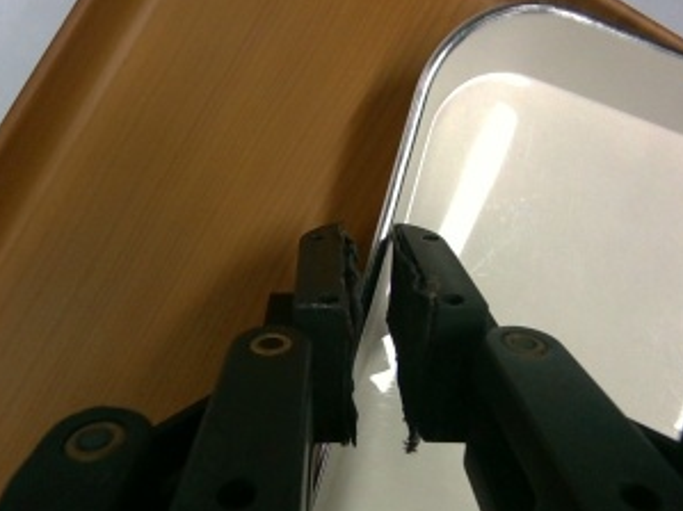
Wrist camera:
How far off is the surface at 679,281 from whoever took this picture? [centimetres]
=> Approximately 13.6 centimetres.
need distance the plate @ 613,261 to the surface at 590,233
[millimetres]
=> Approximately 10 millimetres.
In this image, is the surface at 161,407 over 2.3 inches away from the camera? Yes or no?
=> Yes.
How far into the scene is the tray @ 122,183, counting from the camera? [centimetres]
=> Approximately 11.6 centimetres.
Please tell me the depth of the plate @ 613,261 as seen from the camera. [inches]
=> Approximately 5.3 inches.
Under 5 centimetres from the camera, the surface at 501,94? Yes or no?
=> No.
